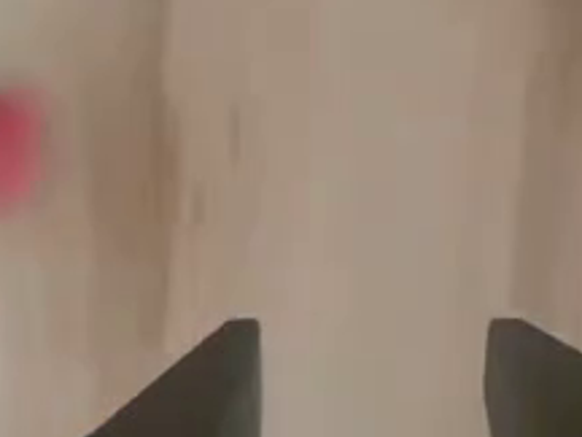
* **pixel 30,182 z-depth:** 9.6 inches
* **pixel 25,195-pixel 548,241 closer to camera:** Pixel 25,195
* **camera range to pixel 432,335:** 11.1 inches
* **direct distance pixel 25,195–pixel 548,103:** 6.5 inches
